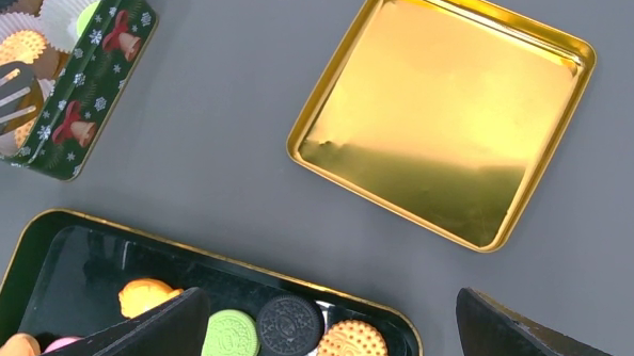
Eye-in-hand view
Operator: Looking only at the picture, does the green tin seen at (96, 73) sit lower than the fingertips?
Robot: No.
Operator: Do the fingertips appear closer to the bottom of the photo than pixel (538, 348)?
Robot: No.
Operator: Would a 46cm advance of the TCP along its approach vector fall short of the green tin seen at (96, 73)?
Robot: No.
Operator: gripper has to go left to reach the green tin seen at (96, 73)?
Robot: Yes.
